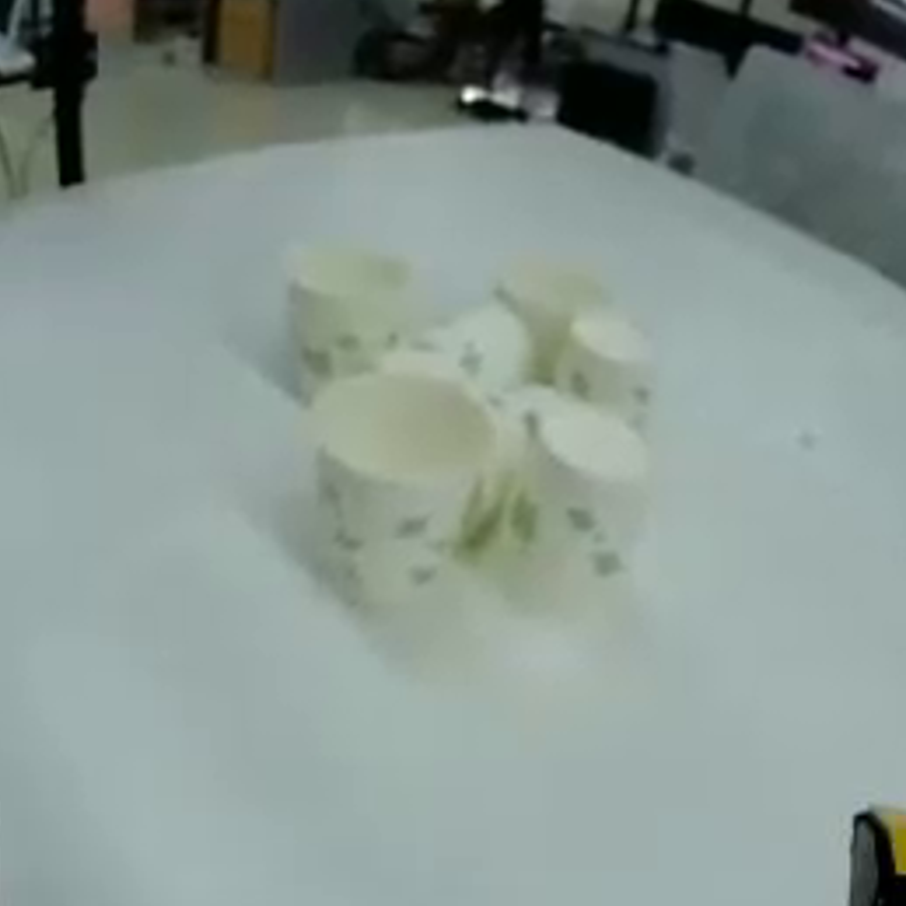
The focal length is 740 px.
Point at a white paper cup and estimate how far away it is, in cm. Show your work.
Pixel: (404, 442)
Opposite edges: (400, 376), (419, 592)
Span in pixels = sqrt((419 - 400)**2 + (592 - 376)**2) = 217 px
Real span ~ 9.1 cm
Depth = focal length * real span / span in pixels = 740 * 9.1 / 217 = 31.0 cm
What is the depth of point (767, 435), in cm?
47.9
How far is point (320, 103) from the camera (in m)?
4.219
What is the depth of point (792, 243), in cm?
88.4
